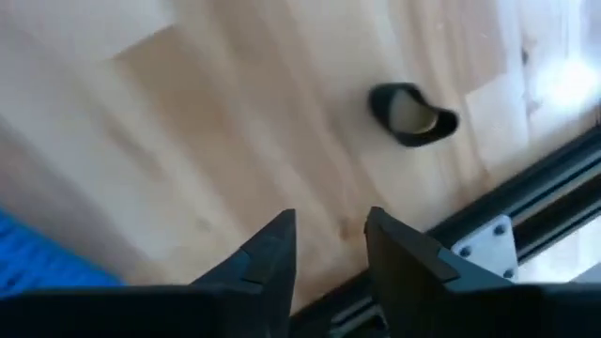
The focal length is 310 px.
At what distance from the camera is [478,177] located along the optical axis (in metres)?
0.229

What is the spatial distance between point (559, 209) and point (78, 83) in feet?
1.116

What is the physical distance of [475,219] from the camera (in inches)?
8.90

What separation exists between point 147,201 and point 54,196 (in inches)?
1.64

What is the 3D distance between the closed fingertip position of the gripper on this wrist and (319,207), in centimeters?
8.9

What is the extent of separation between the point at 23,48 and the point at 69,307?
14.3 cm

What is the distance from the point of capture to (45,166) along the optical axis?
0.468ft

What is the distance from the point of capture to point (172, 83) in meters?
0.145

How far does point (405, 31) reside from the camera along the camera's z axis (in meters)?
0.168

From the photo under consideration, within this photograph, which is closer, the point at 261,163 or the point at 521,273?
the point at 261,163

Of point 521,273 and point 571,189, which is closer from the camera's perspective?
point 571,189

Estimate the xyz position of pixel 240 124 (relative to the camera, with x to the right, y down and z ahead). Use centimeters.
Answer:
(-3.5, -2.4, 16.2)

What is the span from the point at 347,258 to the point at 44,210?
0.598 feet

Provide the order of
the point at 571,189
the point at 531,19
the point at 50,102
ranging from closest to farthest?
1. the point at 50,102
2. the point at 531,19
3. the point at 571,189

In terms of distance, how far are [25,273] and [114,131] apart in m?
0.071

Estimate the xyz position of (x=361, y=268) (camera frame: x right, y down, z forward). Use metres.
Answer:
(0.042, 0.075, 0.231)

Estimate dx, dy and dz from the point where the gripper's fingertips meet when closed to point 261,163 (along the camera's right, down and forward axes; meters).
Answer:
(-0.036, -0.022, 0.065)

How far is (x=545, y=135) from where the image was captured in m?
0.233

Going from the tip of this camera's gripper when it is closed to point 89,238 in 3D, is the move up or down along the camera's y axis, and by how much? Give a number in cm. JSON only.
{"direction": "down", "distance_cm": 1.8}

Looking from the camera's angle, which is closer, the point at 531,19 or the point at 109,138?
the point at 109,138

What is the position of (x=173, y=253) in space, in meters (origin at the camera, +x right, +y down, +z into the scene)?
(-0.079, 0.050, 0.180)

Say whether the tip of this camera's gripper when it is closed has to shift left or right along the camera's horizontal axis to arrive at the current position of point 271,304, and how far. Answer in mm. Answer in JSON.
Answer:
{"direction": "left", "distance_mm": 17}

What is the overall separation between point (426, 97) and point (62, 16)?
188mm

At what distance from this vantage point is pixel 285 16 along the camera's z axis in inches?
5.82

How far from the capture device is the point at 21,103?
0.429 feet

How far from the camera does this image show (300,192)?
18.9cm

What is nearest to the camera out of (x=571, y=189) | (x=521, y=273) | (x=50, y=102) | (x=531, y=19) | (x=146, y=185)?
(x=50, y=102)
